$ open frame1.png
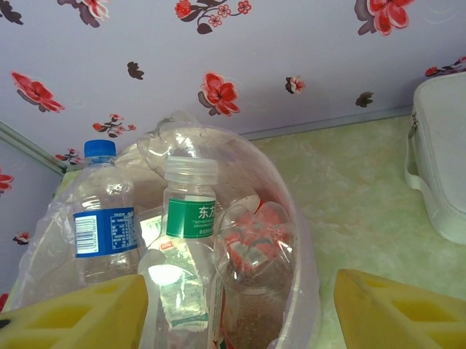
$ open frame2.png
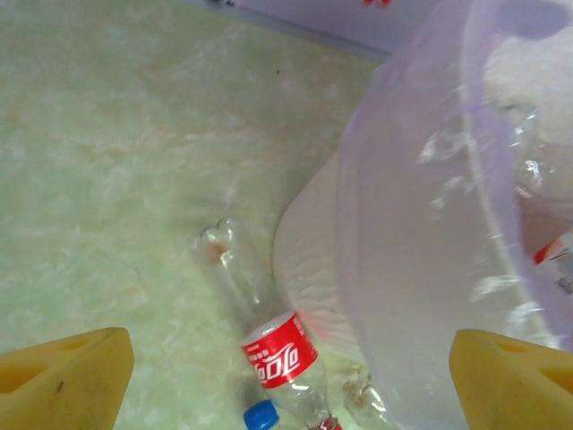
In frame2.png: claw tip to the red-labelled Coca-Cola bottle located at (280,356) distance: 23.9 centimeters
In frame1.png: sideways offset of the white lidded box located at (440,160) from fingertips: right 28.0 centimeters
